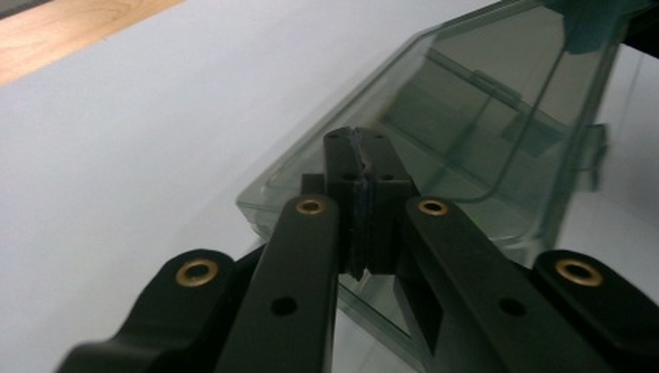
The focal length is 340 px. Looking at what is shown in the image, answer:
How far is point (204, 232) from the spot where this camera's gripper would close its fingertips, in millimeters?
128

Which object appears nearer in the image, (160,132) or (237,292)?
(237,292)

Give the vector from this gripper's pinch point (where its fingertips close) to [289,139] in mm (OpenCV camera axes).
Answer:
(-34, -30, 139)

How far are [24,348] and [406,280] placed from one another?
0.188 metres

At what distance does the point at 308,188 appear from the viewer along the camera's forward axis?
9.8 centimetres

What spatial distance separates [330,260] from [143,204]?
0.181m

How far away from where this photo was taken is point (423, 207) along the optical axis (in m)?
0.081

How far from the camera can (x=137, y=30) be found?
0.924 feet

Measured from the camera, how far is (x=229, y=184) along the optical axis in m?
0.221

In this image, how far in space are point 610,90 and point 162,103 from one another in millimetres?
424

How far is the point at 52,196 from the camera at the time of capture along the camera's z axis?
199 millimetres

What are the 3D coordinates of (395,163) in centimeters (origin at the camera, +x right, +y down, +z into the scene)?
(1.9, -0.6, 9.6)

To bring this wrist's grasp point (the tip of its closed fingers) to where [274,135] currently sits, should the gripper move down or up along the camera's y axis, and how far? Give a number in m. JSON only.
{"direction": "up", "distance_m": 0.032}

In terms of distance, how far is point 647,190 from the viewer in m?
0.278

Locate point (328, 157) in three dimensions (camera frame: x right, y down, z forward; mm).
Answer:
(0, -9, 101)

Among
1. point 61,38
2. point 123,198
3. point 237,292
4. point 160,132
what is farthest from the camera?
point 61,38

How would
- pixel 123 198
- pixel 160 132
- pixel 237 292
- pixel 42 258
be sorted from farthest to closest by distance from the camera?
pixel 160 132 → pixel 123 198 → pixel 42 258 → pixel 237 292

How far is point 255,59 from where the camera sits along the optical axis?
0.937 feet

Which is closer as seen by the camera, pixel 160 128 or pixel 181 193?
pixel 181 193

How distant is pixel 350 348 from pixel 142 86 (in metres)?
0.234

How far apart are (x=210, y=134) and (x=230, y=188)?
48 mm

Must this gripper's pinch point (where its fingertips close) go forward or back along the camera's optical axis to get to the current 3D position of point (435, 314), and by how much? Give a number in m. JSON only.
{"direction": "back", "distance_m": 0.034}

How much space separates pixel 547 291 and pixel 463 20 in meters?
0.382

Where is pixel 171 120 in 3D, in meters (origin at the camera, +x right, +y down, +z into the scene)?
(-0.113, -0.047, 0.240)

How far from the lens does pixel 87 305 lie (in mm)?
173

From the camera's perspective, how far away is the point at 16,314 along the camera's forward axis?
16.6cm

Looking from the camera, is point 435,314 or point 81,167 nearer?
point 435,314
